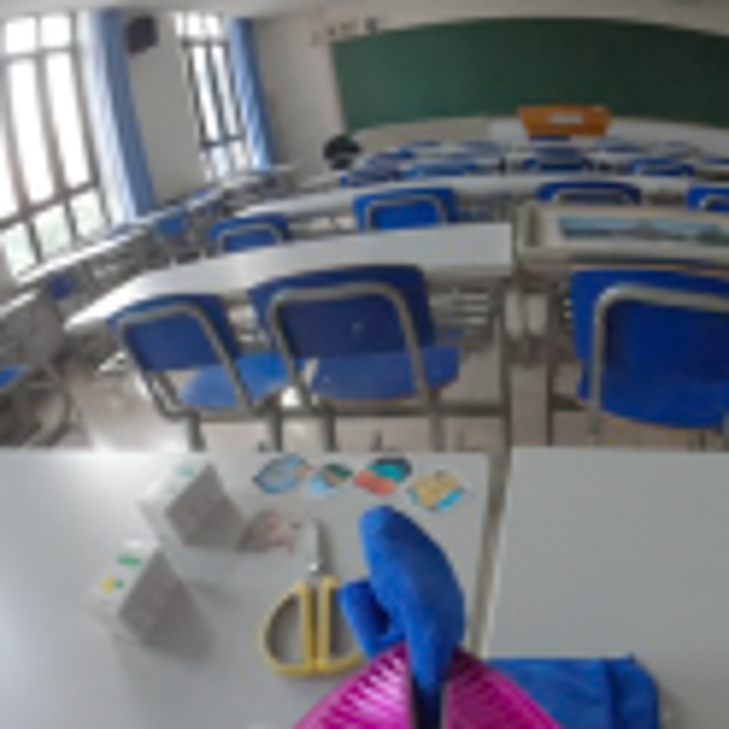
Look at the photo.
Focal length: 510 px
Which of the spot at pixel [455, 38] and the spot at pixel [20, 349] is at the front, depth-wise? -> It looks like the spot at pixel [20, 349] is nearer.
i need the depth for the spot at pixel [255, 91]
Report lengths in meters. -> That's 6.13 m.
What depth would a depth sensor at the camera report for the spot at pixel [479, 114] (meters)? -> I'd say 5.91 m.
